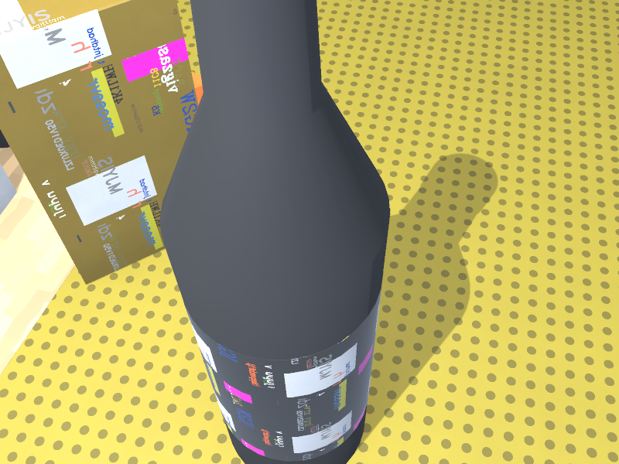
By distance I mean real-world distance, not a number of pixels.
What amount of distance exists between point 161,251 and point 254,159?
27.8cm

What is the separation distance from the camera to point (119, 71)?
0.33 m

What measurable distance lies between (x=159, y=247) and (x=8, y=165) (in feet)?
0.47

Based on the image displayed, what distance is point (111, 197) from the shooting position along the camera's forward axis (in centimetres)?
38.4

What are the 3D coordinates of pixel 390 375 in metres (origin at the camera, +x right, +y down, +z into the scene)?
(0.046, 0.082, 0.388)

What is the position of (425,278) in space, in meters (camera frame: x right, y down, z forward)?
(0.072, 0.029, 0.425)

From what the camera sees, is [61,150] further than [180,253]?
Yes

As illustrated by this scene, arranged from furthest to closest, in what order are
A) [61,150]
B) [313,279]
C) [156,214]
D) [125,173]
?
1. [156,214]
2. [125,173]
3. [61,150]
4. [313,279]

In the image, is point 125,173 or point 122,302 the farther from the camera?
point 122,302

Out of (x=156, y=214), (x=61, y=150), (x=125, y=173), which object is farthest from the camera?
(x=156, y=214)

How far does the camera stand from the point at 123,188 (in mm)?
384

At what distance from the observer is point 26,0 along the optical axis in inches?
11.93

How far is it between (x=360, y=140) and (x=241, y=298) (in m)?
0.31

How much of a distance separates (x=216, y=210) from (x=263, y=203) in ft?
0.05

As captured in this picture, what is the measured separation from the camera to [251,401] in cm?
26.8

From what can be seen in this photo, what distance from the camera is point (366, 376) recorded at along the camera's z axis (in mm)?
292

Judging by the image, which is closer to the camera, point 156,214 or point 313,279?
point 313,279

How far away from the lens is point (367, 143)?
49.4cm

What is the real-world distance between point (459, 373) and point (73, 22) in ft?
0.89

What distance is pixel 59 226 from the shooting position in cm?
37.9

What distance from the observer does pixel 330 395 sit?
0.27 metres

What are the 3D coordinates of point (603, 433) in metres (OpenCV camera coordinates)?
(0.158, 0.109, 0.365)

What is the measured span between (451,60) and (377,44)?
2.43 inches
